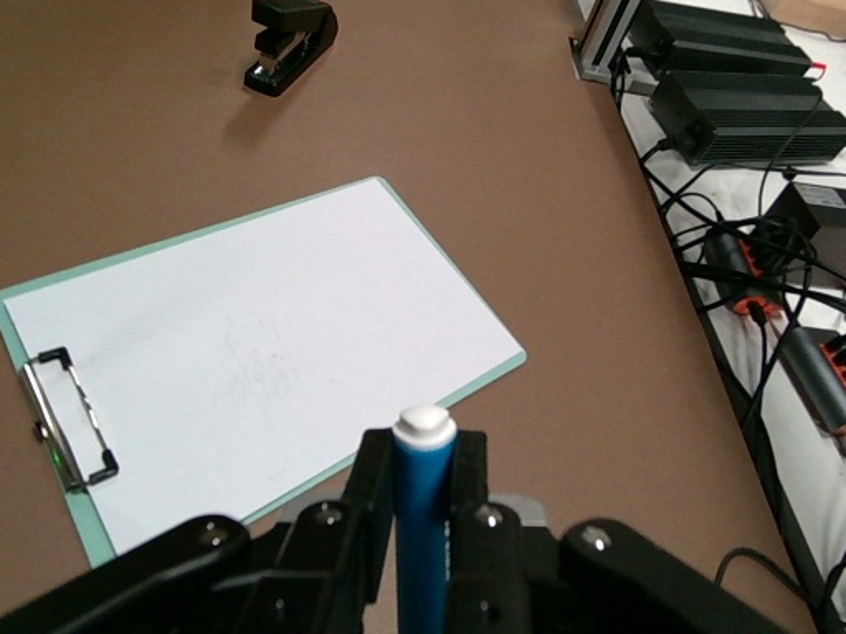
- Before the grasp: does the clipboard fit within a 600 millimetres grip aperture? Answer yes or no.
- Yes.
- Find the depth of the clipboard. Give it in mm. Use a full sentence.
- Seen from the camera, the clipboard lies at a depth of 441 millimetres.
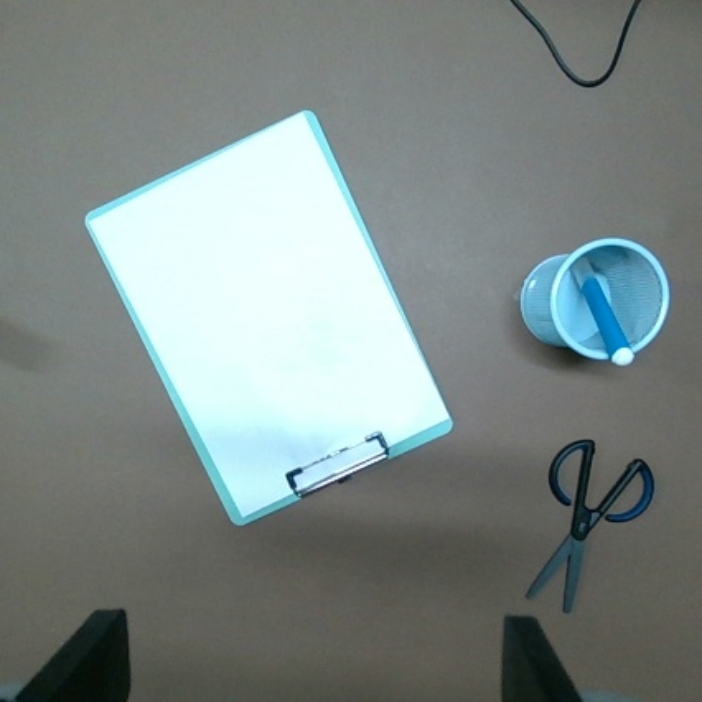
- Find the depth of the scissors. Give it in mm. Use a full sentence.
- Seen from the camera, the scissors lies at a depth of 582 millimetres.
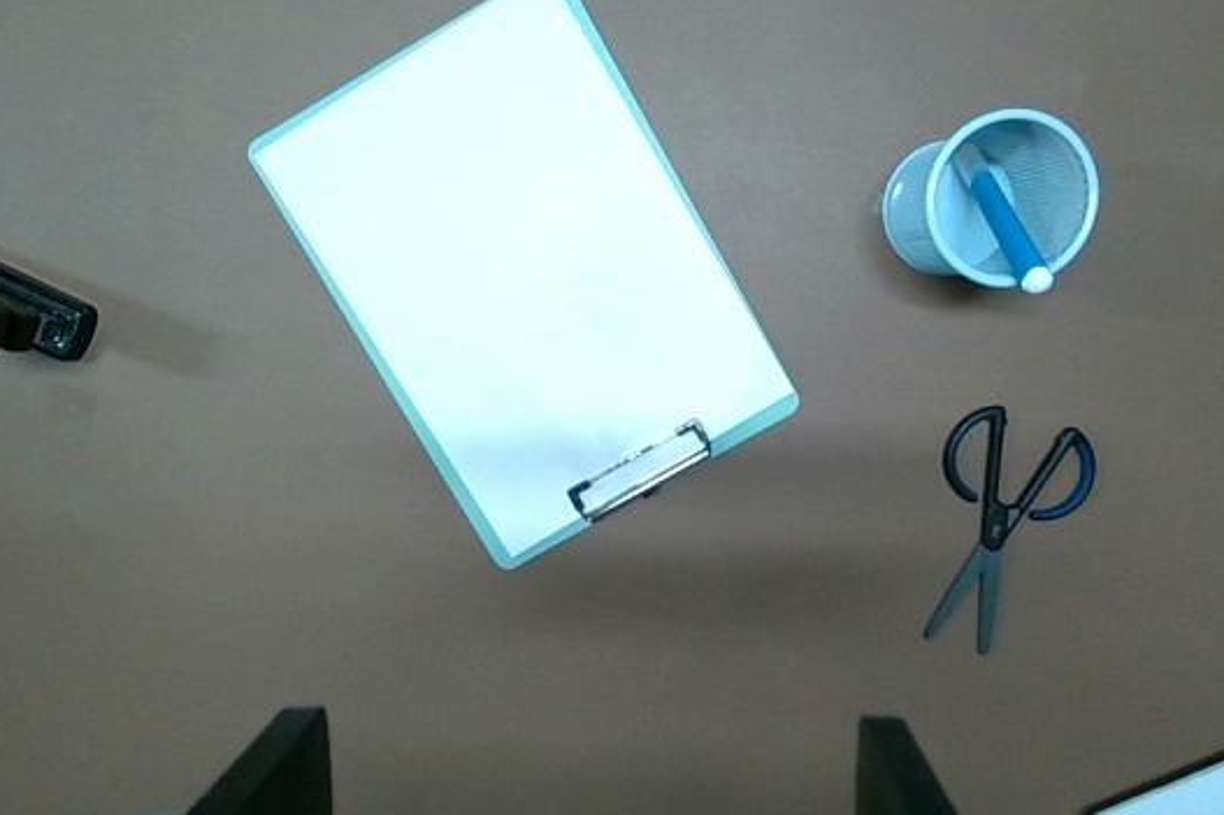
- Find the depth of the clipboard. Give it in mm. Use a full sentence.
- Seen from the camera, the clipboard lies at a depth of 550 millimetres.
